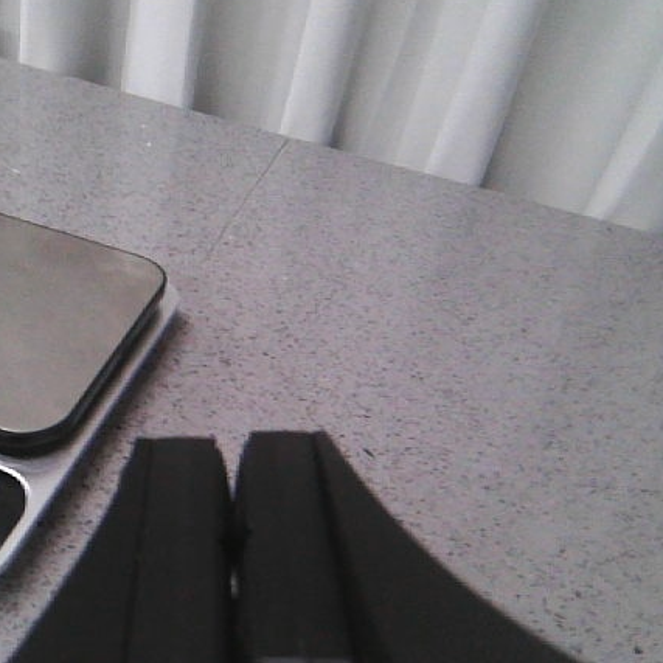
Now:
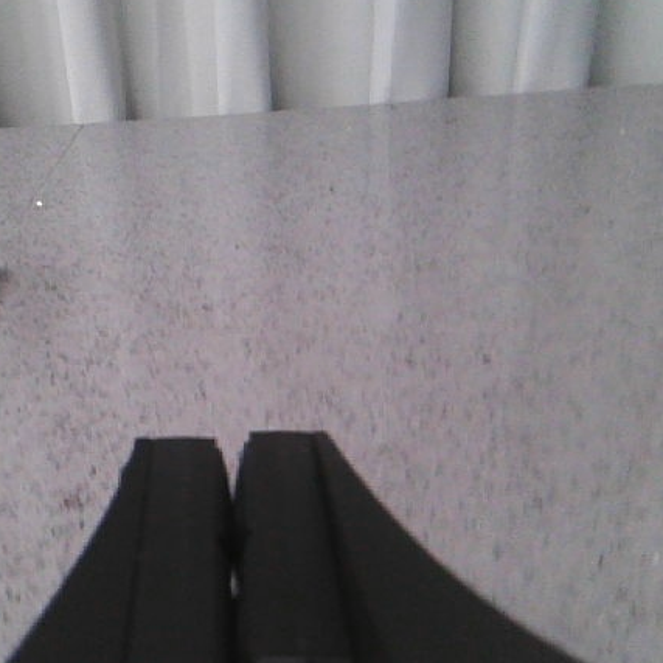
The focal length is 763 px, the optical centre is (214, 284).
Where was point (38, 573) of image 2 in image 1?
out of view
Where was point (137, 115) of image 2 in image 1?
[343, 142]
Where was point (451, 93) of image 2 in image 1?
out of view
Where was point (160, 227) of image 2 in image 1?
[342, 318]
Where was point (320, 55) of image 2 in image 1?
[555, 146]
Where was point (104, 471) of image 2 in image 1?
hidden
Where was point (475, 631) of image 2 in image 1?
on the gripper
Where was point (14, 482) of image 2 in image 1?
hidden
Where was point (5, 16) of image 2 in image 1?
[252, 7]
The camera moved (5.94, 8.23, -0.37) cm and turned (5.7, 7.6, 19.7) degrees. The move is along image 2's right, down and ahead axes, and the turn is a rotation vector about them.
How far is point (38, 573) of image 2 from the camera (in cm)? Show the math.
Match in image 1: out of view, so can't triangulate
Depth ≈ 22.7 cm
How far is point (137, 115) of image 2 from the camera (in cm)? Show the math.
Match in image 1: (343, 142)
Lens distortion: small
With the camera's turn undone = (343, 142) rotated by (-5.7, -7.6, -19.7) degrees = (200, 202)
Shift in y = 202 - 115 = 87 px
Pixels from centre = 202 - 284 = -82 px
Depth = (focal length · move down - pixels from centre · move ahead) / shift = (763 · 8.23 - (-82) · (-0.37)) / 87 = (6279.49 - 30.34) / 87 = 6249.15 / 87 = 71.8 cm
